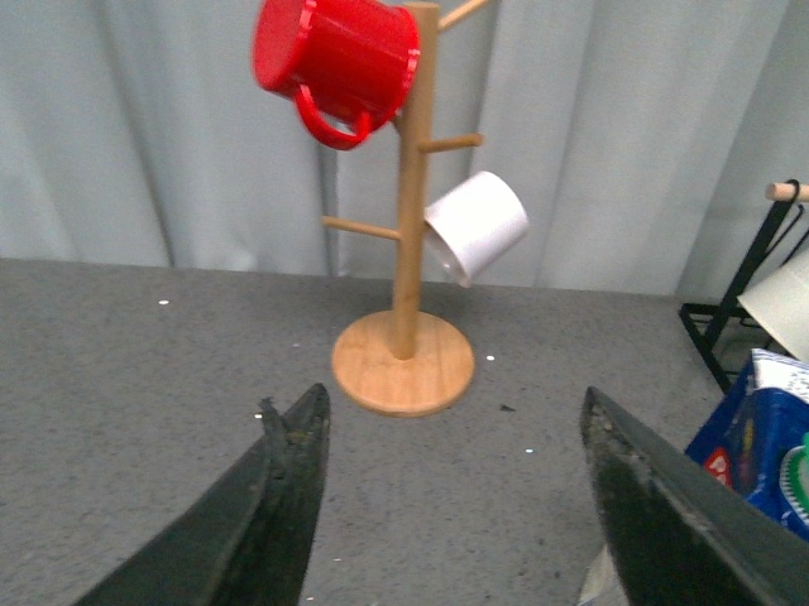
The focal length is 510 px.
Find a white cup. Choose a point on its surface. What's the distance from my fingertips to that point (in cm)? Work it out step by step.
Where the fingertips would meet: at (454, 402), depth ≈ 10.2 cm
White cup: at (478, 220), depth ≈ 37.6 cm
Ahead = object depth - fingertip depth = 37.6 - 10.2 = 27.4 cm
Right of the fingertips ≈ 4.6 cm
Down from the fingertips ≈ -8.6 cm
Total distance = √(ahead² + right² + down²) = √(27.4² + 4.6² + (-8.6)²) = 29.1 cm
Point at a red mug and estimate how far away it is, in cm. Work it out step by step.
Position in the image: (341, 57)
Edge pixels: (255, 75), (413, 75)
Apparent size = 413 - 255 = 158 px
Actual size ≈ 8.7 cm
Distance from the camera = focal length × actual size / apparent size = 510 × 8.7 / 158 = 28.1 cm
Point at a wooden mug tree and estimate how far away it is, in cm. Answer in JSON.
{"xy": [402, 362], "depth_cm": 45.6}
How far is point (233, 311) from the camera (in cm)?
52.2
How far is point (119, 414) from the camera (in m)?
0.407
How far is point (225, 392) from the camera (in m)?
0.432
